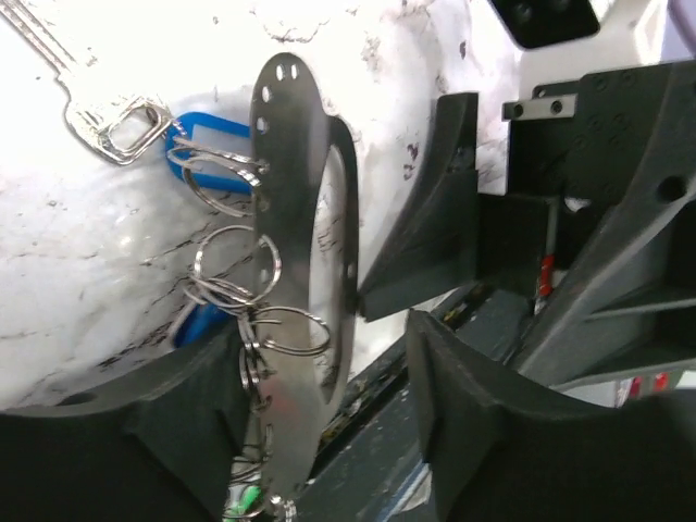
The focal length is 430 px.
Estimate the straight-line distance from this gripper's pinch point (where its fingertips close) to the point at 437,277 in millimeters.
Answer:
86

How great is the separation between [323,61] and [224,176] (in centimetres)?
6.6

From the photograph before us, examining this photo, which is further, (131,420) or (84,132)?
(84,132)

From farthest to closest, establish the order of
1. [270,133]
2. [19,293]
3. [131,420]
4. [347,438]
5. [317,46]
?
[347,438] > [317,46] > [270,133] > [19,293] > [131,420]

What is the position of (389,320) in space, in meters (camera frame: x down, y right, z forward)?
(0.028, 0.020, 0.221)

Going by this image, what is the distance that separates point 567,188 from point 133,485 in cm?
18.8

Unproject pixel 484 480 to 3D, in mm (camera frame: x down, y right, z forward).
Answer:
(34, 21, 66)

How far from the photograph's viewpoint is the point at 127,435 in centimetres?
6.2

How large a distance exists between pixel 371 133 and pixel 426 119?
49 millimetres

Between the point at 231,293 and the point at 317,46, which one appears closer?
the point at 231,293

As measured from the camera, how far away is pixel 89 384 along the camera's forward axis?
116 millimetres

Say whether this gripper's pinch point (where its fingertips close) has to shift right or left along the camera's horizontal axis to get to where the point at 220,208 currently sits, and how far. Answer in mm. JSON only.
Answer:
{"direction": "left", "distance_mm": 36}

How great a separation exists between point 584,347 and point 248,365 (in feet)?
0.354

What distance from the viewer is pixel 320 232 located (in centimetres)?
17.6

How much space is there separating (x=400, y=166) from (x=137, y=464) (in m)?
0.178

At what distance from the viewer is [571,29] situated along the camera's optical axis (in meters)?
0.180

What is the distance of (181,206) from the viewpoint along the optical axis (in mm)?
130

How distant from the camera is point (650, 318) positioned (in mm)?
154

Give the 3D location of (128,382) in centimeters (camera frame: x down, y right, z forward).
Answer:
(2.3, -4.4, 8.3)

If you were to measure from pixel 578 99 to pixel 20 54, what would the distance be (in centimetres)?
18.6

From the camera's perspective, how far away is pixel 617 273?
0.450 feet

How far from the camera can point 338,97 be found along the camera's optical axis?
0.175 m

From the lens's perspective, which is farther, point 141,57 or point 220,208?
point 220,208

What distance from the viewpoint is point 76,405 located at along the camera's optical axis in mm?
68

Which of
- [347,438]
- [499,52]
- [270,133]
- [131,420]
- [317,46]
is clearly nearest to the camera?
[131,420]

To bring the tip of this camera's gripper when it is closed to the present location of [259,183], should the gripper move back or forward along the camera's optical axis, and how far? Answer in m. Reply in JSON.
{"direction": "back", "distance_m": 0.024}

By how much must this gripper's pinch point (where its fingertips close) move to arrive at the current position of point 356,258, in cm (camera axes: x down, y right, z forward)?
(-2.2, 0.9, 4.4)
